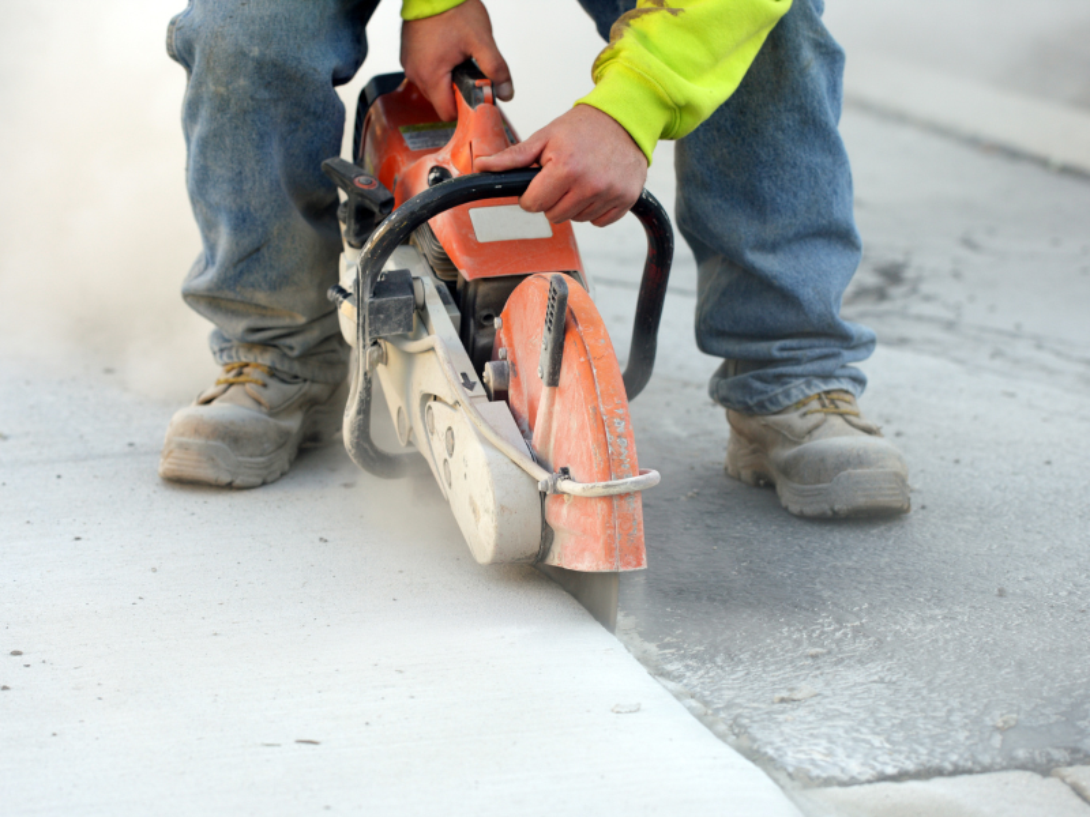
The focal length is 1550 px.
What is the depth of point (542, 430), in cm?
125.9
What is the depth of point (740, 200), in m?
1.533
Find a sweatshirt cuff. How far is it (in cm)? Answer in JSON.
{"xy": [632, 105], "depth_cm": 126.0}
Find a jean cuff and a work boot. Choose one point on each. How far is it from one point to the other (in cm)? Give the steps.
Jean cuff: pixel (774, 395), depth ≈ 155.9 cm
Work boot: pixel (250, 426), depth ≈ 154.5 cm
Offset across the image ≈ 52.5 cm
Depth offset = 155.9 − 154.5 = 1.4 cm
Straight-line distance = √(offset across the image² + depth offset²) = √(52.5² + 1.4²) = 52.5 cm
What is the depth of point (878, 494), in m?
1.468
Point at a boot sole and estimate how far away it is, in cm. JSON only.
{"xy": [243, 467], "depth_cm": 153.8}
